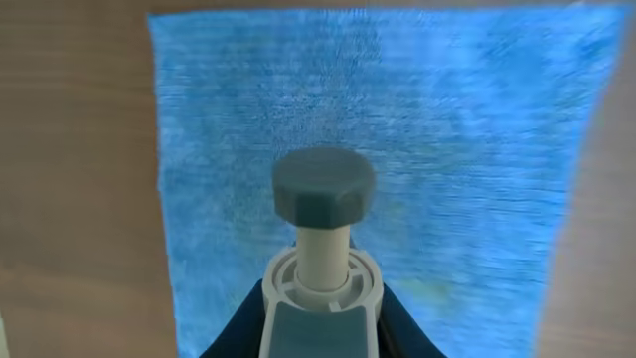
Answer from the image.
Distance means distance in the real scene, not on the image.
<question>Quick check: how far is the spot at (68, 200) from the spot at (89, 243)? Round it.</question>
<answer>4 centimeters</answer>
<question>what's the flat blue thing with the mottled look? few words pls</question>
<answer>a blue cloth</answer>
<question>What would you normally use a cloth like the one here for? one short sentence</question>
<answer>It's normally used for wiping and cleaning surfaces.</answer>
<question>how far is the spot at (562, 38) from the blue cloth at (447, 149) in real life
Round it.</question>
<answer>9 centimeters</answer>
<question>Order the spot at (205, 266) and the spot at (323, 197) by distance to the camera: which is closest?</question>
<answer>the spot at (323, 197)</answer>
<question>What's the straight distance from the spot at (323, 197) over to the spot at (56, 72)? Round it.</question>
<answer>30 centimeters</answer>
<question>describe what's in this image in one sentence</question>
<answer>A blue cloth lies spread out on a brown wooden-looking surface, with part of a gripper with a dark-tipped light-coloured post in front of it.</answer>
